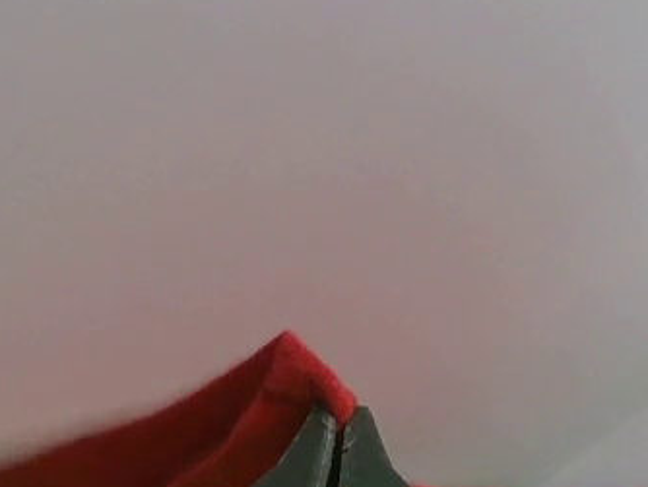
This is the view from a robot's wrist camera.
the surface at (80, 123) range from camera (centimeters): 38.6
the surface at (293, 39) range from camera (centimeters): 39.3
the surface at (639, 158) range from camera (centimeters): 56.7
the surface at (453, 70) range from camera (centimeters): 44.4
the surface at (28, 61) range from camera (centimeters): 35.5
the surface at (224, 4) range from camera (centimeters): 36.8
